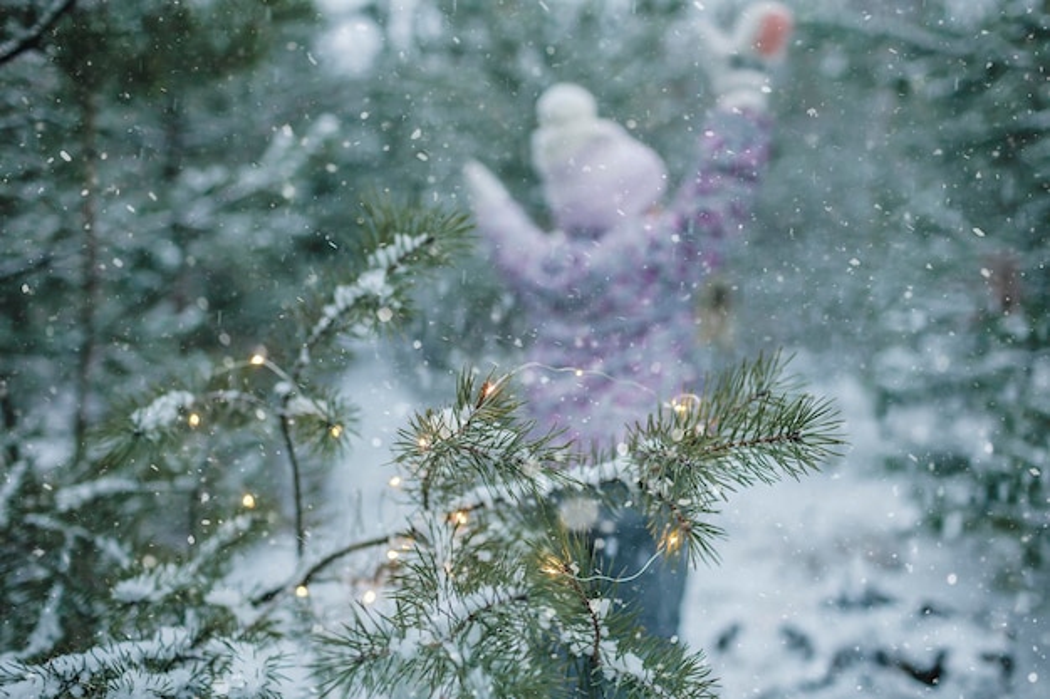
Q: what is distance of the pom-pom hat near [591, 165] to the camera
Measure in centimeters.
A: Roughly 207.0 cm.
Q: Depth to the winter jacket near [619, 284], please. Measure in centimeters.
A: Depth: 220.9 cm.
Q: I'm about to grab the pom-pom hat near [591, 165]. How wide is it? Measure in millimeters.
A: Best guess: 179 mm.
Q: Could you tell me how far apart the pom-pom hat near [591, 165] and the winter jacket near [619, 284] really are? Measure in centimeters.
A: approx 24.5 cm
